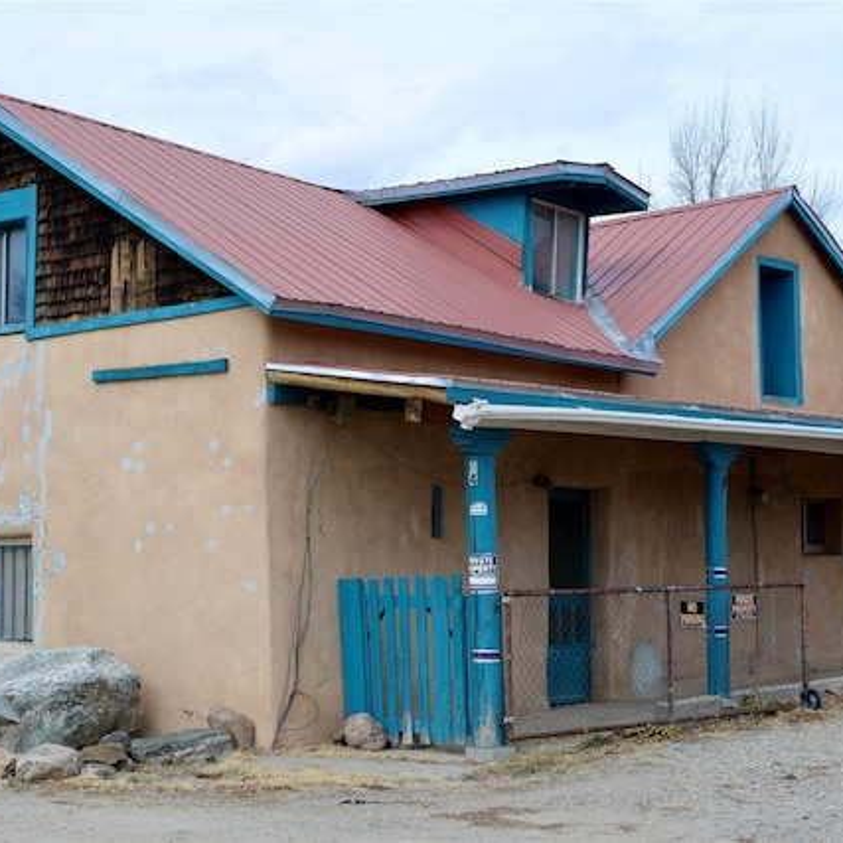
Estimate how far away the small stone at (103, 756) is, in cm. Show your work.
Edge pixels: (79, 754), (127, 754)
Real span ≈ 35.3 cm
Span in the image = 127 - 79 = 48 px
Focal length ≈ 1570 px
Depth = focal length · real span / span in the image = 1570 · 35.3 / 48 = 1154.6 cm
